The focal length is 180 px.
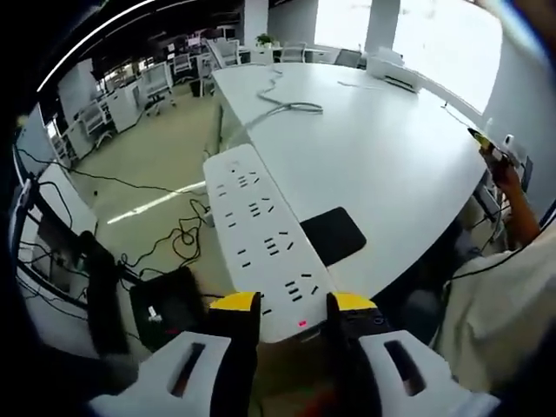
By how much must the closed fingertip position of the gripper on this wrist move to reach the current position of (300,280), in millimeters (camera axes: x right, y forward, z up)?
(9, 8, -5)

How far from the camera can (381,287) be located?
143 millimetres

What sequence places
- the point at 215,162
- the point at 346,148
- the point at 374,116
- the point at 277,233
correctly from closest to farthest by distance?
the point at 277,233
the point at 215,162
the point at 346,148
the point at 374,116

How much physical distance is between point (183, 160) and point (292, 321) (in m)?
1.67

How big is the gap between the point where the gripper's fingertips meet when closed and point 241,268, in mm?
41

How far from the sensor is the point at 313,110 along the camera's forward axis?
35.0 centimetres

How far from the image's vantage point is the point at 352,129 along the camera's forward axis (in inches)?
12.47

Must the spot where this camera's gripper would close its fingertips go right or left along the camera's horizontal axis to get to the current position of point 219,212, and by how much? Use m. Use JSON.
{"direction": "left", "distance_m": 0.069}

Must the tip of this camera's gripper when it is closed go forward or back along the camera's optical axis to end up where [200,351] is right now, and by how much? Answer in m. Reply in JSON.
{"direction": "back", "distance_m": 0.079}

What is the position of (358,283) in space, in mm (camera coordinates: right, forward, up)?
(60, 146, -68)

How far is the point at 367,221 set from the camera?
0.614 ft

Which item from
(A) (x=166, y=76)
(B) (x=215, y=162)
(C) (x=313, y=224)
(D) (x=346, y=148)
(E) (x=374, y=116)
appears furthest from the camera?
(A) (x=166, y=76)

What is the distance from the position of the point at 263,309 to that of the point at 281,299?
0.02 meters

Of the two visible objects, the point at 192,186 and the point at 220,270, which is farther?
the point at 192,186

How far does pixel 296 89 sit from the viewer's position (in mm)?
460

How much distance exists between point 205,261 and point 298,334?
3.011ft

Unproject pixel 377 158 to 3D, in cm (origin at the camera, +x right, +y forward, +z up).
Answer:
(13.9, 26.4, 8.0)

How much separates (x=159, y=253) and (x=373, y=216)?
1.14m

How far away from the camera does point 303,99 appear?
40.7 cm

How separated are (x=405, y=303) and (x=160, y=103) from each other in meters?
4.26

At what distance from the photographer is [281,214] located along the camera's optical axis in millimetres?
168

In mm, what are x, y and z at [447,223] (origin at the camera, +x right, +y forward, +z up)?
(228, 192, -23)

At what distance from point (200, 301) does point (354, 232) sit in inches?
34.40

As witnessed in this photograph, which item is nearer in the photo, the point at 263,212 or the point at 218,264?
the point at 263,212

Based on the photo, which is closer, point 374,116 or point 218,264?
point 374,116

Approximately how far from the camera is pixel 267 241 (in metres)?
0.15

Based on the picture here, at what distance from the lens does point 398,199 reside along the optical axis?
0.693 feet
